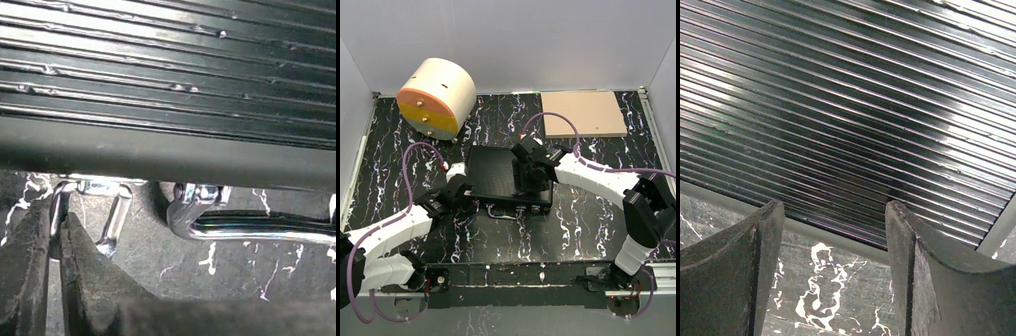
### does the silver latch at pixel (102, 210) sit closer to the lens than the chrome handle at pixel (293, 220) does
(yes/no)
yes

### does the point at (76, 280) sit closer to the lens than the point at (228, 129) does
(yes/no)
yes

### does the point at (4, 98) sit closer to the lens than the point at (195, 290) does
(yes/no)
yes

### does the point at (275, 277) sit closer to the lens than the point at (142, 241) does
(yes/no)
no

